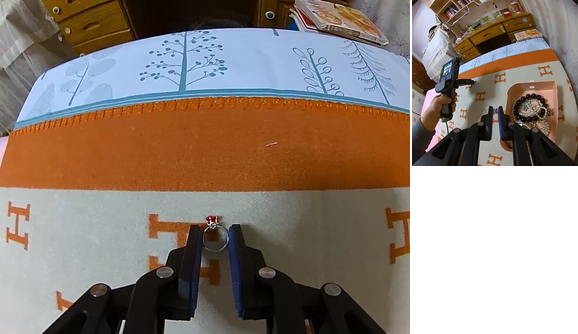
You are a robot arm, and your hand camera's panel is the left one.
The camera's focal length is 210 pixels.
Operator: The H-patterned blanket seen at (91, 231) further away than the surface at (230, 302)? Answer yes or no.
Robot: Yes
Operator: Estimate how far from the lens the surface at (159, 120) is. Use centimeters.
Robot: 16.6
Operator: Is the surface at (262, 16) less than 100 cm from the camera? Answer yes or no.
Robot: Yes
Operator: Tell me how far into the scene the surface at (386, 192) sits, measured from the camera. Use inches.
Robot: 4.8
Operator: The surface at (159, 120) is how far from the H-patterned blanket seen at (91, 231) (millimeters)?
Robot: 100
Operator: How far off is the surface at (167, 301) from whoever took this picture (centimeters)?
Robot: 6.6
